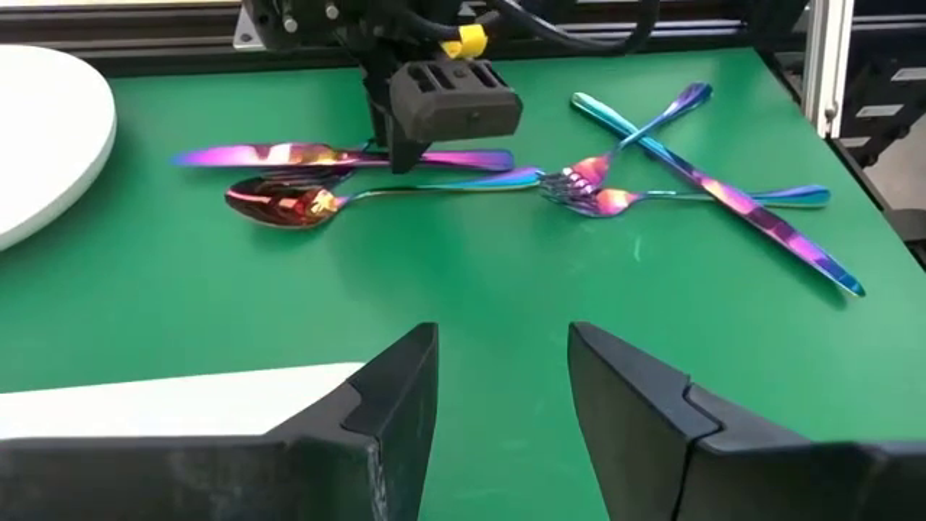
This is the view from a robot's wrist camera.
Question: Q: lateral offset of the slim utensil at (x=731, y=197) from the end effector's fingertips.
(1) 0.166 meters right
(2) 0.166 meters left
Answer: 1

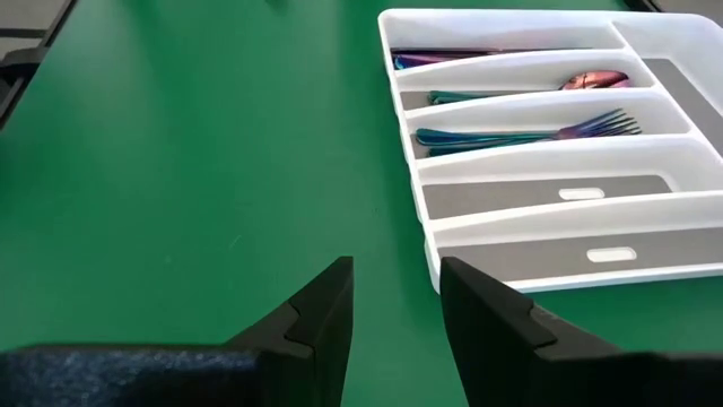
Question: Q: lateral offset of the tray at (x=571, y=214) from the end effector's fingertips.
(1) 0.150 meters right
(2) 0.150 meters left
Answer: 1

